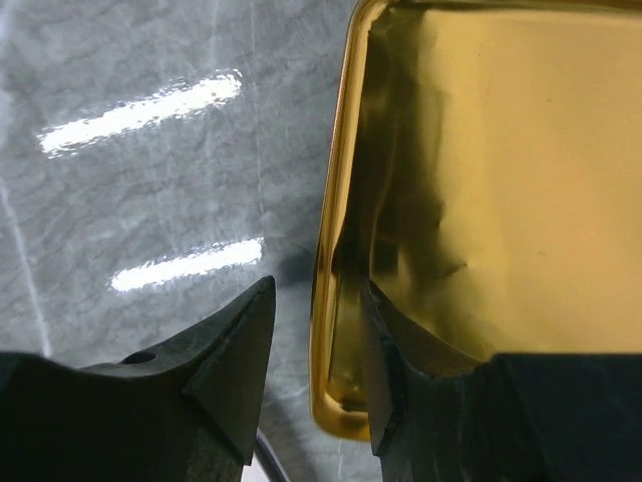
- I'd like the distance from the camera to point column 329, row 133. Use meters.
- 0.137 m
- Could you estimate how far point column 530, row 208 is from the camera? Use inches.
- 5.7 in
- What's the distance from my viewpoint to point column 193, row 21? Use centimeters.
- 12.5 cm
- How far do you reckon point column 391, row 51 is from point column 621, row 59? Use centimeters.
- 7.3 cm
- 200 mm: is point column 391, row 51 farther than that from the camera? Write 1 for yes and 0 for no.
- 0
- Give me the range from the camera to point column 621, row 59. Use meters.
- 0.125 m
